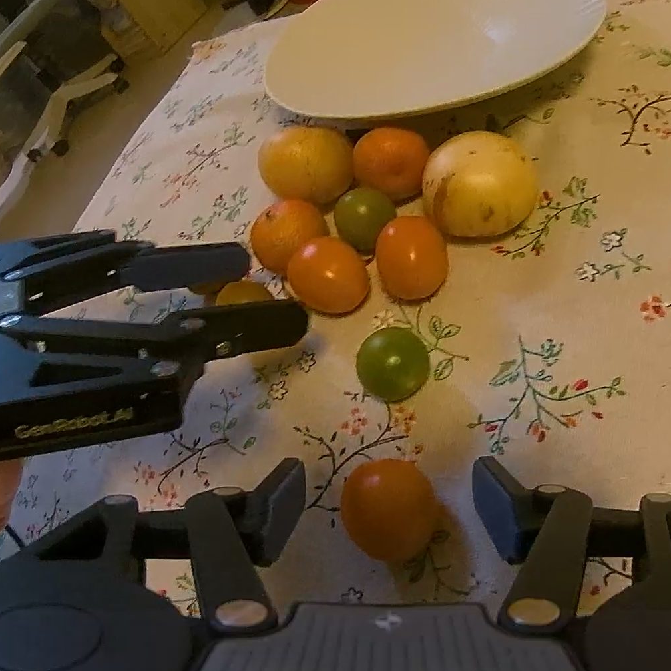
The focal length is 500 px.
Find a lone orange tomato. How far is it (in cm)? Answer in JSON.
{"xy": [389, 508], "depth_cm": 15.3}
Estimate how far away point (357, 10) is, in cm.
29.2
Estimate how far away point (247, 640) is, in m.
0.050
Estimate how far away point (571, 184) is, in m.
0.200
